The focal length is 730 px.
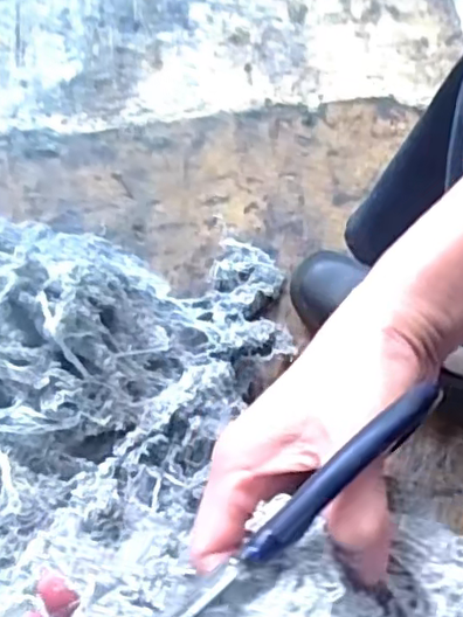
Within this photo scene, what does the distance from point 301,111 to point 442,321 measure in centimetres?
67.3

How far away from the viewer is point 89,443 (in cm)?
56.8

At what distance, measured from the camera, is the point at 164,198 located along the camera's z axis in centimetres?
88.6

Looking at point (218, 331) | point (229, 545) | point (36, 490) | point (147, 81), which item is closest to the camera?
point (229, 545)

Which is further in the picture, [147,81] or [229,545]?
[147,81]

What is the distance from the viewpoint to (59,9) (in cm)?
102.1

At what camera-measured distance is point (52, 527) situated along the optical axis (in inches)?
20.17

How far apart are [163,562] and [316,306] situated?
18.52 inches

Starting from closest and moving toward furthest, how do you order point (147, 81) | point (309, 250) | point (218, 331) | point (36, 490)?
point (36, 490), point (218, 331), point (309, 250), point (147, 81)

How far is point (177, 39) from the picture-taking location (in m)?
0.98

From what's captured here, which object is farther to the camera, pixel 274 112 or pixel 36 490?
pixel 274 112

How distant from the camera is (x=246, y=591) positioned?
23.1 centimetres

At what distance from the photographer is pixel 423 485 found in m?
0.73

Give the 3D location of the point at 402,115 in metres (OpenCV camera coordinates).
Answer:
(0.207, -0.230, 0.882)

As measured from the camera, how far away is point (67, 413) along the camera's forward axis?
53.8 cm

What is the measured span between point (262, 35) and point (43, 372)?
606mm

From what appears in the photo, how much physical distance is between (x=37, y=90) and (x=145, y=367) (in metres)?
0.51

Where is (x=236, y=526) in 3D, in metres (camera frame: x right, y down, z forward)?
(0.002, 0.082, 0.269)

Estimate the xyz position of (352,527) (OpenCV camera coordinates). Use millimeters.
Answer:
(39, 70, 228)

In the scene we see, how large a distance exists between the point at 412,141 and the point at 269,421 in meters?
0.30

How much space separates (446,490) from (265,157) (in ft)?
1.44

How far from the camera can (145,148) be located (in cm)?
91.2

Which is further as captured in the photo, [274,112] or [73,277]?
[274,112]
